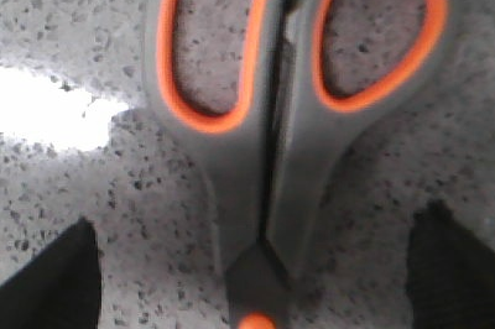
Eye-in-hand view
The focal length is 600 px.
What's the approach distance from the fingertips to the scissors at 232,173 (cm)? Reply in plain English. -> Measured along the approach axis, the fingertips are short of the scissors at 232,173 by 4.3 centimeters.
